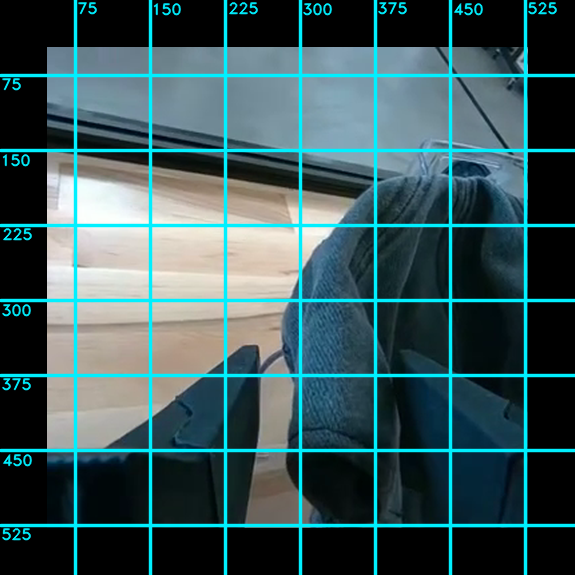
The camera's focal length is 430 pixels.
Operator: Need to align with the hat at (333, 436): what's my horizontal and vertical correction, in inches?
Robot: 0.1 inches left, 0.3 inches down
